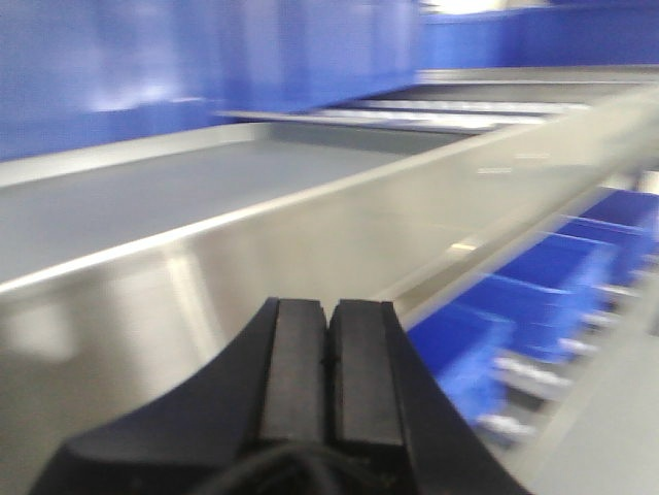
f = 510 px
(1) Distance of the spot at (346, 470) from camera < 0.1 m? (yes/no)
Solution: yes
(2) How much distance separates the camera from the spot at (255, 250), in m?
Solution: Approximately 0.202 m.
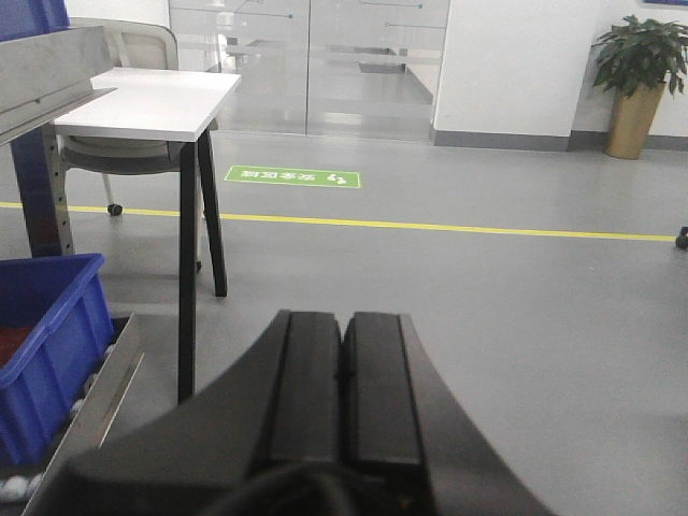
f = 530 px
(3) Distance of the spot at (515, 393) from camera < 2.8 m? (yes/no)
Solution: yes
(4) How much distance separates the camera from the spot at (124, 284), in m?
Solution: Approximately 1.919 m.
